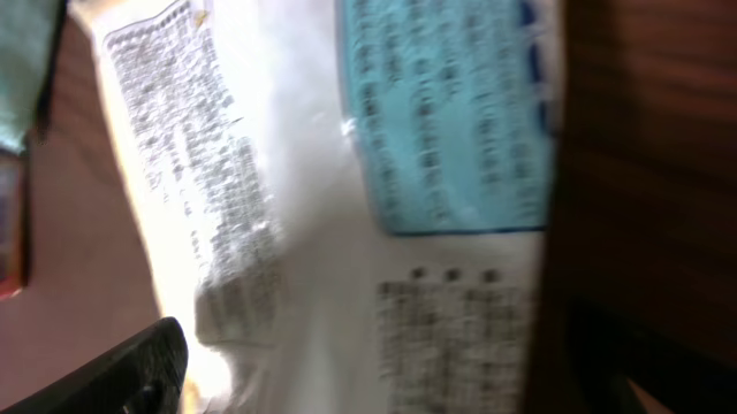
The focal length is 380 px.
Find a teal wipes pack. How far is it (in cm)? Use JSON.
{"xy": [443, 70], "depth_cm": 6.5}
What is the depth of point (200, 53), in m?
0.084
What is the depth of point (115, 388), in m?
0.071
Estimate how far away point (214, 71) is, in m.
0.083
